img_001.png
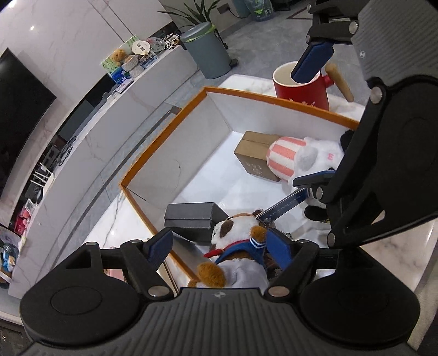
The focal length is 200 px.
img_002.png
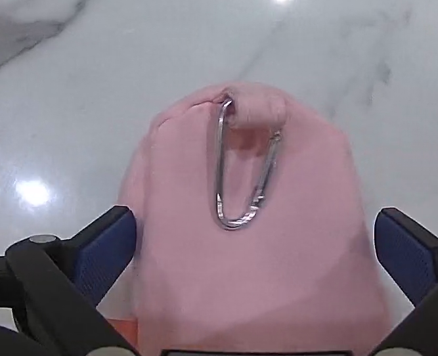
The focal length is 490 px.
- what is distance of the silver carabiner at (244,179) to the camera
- 0.136 m
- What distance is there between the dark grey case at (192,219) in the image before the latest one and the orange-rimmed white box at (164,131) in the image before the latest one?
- 0.145 m
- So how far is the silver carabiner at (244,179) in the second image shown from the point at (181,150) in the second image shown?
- 0.019 m
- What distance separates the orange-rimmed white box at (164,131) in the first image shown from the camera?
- 0.295 m
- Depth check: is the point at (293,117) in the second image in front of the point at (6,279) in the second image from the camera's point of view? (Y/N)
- N
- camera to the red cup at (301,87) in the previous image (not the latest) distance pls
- 0.251 m
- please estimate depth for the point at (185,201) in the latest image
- 0.131 m
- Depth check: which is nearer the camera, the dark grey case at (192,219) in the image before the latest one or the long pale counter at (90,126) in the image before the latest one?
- the dark grey case
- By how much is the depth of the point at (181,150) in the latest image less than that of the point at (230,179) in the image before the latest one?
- 0.185 m
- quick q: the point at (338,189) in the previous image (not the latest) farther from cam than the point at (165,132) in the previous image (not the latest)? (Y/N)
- N
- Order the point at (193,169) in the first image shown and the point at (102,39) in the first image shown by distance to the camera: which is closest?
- the point at (193,169) in the first image shown
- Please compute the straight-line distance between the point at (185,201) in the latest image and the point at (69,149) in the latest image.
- 0.065 m
